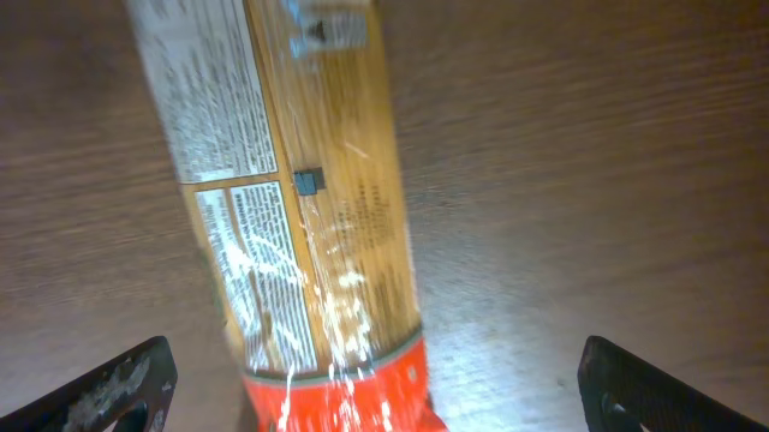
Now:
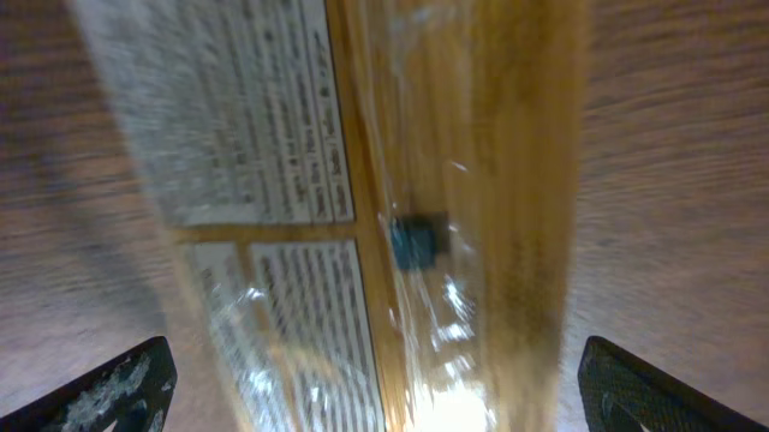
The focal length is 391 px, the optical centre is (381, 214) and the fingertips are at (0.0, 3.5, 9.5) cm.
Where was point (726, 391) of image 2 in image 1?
[547, 308]
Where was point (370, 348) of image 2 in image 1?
[291, 240]
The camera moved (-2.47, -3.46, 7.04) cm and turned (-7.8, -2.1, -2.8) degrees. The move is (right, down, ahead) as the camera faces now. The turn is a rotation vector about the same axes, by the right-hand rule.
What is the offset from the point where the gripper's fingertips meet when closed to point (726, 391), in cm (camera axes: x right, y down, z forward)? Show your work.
Same point in image 1: (547, 308)
Lens distortion: small
Without the rotation = (547, 308) rotated by (7.8, 2.1, 2.8) degrees = (556, 262)
Shift in x = 556 - 726 = -170 px
Pixels from centre = 556 - 381 = 175 px
Depth = (focal length · move right - pixels from centre · move ahead) / shift = (391 · (-2.47) - 175 · 7.04) / (-170) = (-965.77 - 1232) / (-170) = -2197.77 / (-170) = 12.9 cm
Right of the camera = (x - centre x) · depth / focal length = (726 - 381) · 12.9 / 391 = 11.4 cm
Down from the camera = (y - centre y) · depth / focal length = (391 - 214) · 12.9 / 391 = 5.8 cm
Offset = (right, down, depth) - fingertips = (11.4, 5.8, 12.9) - (0.0, 3.5, 9.5) = (11.4, 2.3, 3.4) cm
If I closed now, would that point be between the fingertips? no
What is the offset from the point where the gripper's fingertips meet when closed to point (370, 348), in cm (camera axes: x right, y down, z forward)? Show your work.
Same point in image 1: (291, 240)
Lens distortion: small
Without the rotation = (291, 240) rotated by (7.8, 2.1, 2.8) degrees = (306, 183)
Shift in y = 183 - 348 = -165 px
Pixels from centre = 183 - 214 = -31 px
Depth = (focal length · move down - pixels from centre · move ahead) / shift = (391 · (-3.46) - (-31) · 7.04) / (-165) = (-1352.86 - (-218.24)) / (-165) = -1134.62 / (-165) = 6.9 cm
Right of the camera = (x - centre x) · depth / focal length = (370 - 381) · 6.9 / 391 = -0.2 cm
Down from the camera = (y - centre y) · depth / focal length = (348 - 214) · 6.9 / 391 = 2.4 cm
Offset = (right, down, depth) - fingertips = (-0.2, 2.4, 6.9) - (0.0, 3.5, 9.5) = (-0.2, -1.1, -2.6) cm
If I closed now, would that point be between the fingertips? no
